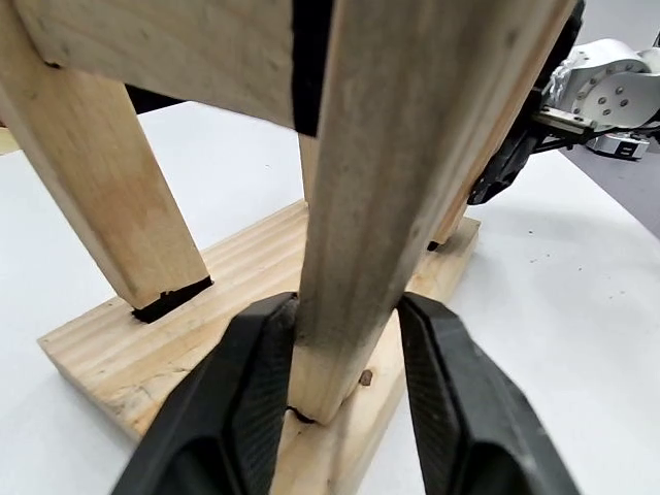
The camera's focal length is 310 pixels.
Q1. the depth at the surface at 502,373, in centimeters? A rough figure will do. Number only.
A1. 6

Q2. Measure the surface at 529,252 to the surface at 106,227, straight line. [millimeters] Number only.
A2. 297

